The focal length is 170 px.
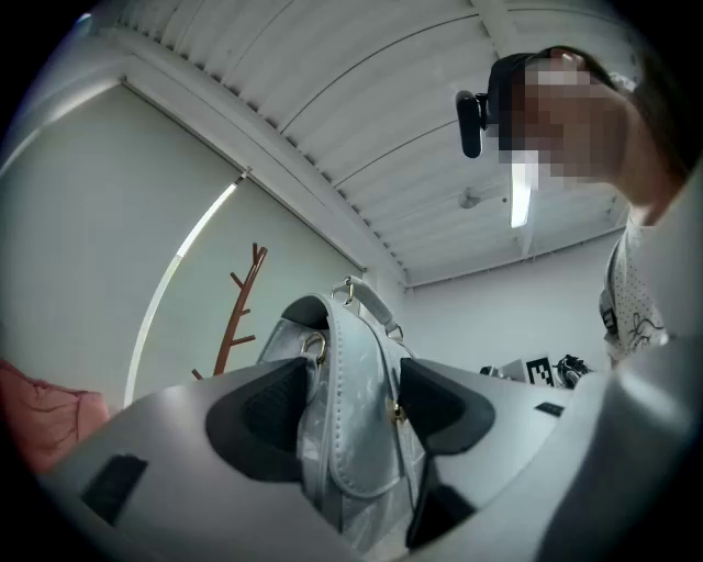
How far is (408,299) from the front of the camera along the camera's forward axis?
2.76 meters

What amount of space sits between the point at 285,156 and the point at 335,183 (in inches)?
22.27

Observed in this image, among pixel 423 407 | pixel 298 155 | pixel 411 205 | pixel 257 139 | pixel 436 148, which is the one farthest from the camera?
pixel 411 205

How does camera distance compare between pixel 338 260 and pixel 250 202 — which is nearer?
pixel 250 202

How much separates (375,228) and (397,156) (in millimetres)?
923

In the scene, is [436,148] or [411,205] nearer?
[436,148]

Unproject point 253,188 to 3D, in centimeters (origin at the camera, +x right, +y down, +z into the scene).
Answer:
(-83.8, -76.9, 116.7)

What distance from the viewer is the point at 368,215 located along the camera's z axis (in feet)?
6.17

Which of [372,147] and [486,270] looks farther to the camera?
[486,270]

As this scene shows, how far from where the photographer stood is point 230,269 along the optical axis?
0.93 metres

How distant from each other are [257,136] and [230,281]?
3.840 feet

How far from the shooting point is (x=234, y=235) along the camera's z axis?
3.258 ft

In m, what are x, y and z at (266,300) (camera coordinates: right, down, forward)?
(-0.617, 0.147, 1.097)

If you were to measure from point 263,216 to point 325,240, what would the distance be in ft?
2.37

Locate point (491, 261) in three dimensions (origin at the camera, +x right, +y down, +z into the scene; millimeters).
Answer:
(2095, -270, 2078)

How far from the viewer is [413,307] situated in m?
2.66

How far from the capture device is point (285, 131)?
1.09m

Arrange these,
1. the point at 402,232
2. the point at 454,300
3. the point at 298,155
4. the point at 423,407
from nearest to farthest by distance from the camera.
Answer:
the point at 423,407 < the point at 298,155 < the point at 402,232 < the point at 454,300

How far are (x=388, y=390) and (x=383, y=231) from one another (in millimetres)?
2131

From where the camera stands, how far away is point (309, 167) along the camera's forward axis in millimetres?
1342

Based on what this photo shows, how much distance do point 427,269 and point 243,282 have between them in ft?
8.69

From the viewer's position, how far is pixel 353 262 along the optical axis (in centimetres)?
210.9

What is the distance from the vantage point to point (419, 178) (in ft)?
4.60
